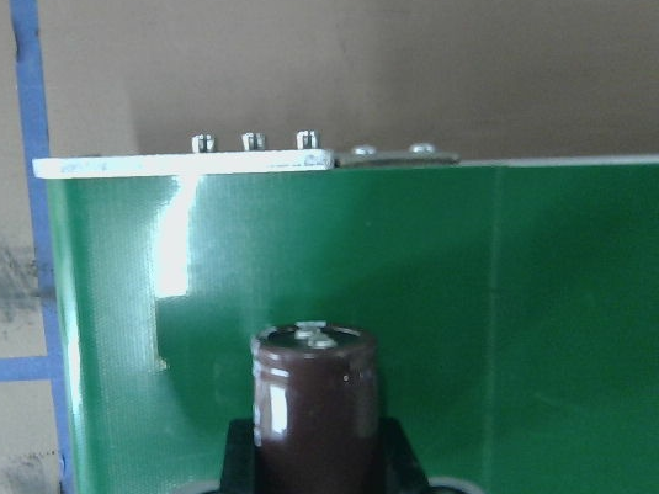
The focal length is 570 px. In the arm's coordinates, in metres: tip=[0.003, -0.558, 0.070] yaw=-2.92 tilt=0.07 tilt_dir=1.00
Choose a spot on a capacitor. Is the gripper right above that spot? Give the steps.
Capacitor: at (313, 425)
Spot straight below the gripper: (312, 454)
Offset right in the picture: about -0.001 m
Offset up in the picture: about 0.022 m
Picture right, in the arm's axes = (cos(yaw), sin(yaw)) = (cos(-2.92), sin(-2.92)) = (-0.976, -0.220)
Picture up, in the arm's axes = (-sin(yaw), cos(yaw)) = (0.220, -0.976)
Move = offset right * picture right + offset up * picture up = -0.001 * (-0.976, -0.220) + 0.022 * (0.220, -0.976) = (0.006, -0.021) m
New position = tip + move = (0.003, -0.558) + (0.006, -0.021) = (0.009, -0.579) m
Length of the move = sqrt(0.006^2 + (-0.021)^2) = 0.022 m
Lined up (within 0.02 m)? 0.022 >= 0.02, so no
